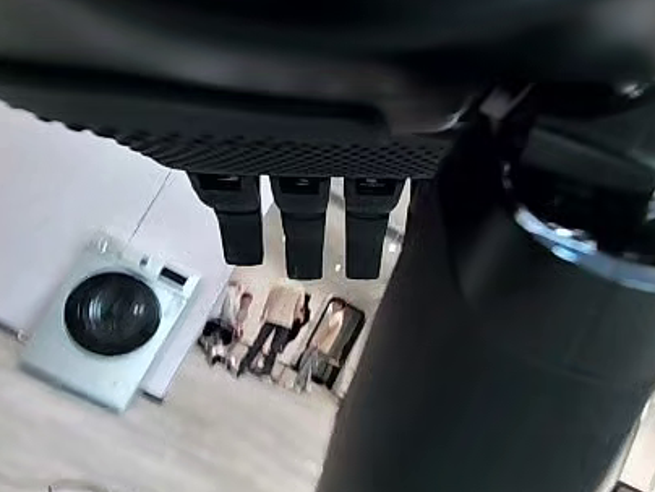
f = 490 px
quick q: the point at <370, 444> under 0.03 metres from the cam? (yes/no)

No.

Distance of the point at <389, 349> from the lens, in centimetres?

6.8 centimetres or so.

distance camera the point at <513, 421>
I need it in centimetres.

Roughly 6.1 centimetres from the viewpoint.

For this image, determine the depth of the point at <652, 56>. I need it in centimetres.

I'd say 5.0 centimetres.

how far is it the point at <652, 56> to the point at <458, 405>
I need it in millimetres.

Somewhere around 45 millimetres.

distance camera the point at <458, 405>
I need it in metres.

The depth is 0.062 metres.

